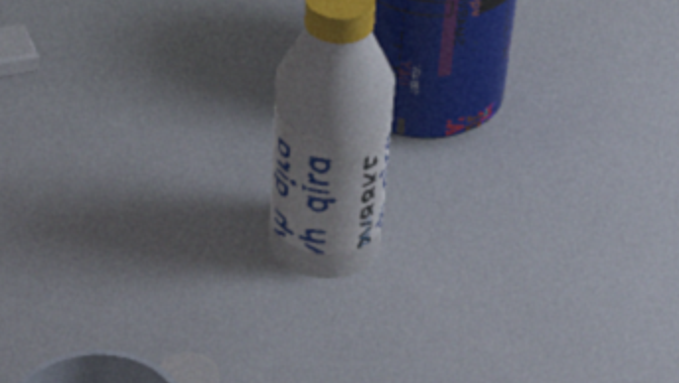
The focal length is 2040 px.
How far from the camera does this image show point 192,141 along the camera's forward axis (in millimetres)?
1018

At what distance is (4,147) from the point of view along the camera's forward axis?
1006 millimetres

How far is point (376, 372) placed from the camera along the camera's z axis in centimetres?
89.9

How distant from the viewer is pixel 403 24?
3.219ft

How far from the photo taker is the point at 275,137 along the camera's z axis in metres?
0.916
